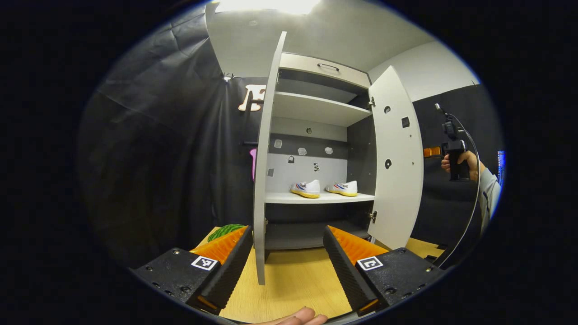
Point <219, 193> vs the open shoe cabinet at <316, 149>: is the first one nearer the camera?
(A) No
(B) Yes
A
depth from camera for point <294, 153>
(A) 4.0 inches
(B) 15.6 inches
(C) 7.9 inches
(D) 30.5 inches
D
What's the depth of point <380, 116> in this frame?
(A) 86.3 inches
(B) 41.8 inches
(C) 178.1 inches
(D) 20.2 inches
D
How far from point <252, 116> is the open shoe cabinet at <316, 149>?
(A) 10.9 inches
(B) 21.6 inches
B
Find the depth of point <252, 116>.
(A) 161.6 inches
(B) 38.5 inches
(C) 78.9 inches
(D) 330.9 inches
B
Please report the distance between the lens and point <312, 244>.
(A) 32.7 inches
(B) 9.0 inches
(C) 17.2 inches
C
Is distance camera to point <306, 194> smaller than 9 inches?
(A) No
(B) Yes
A
